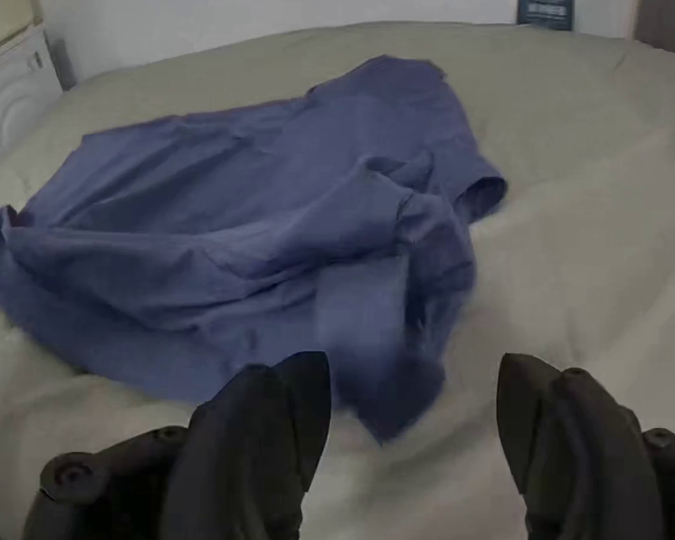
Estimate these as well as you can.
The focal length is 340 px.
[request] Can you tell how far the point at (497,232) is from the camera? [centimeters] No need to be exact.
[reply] It's 21cm away.
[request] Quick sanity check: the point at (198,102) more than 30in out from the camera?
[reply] No
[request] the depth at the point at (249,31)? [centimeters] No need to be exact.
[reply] Close to 87cm.
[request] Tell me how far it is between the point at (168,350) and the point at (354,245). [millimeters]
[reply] 160mm or so.
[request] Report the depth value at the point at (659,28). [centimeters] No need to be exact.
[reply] About 38cm.
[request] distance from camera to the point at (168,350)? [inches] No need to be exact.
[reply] That's 9in.
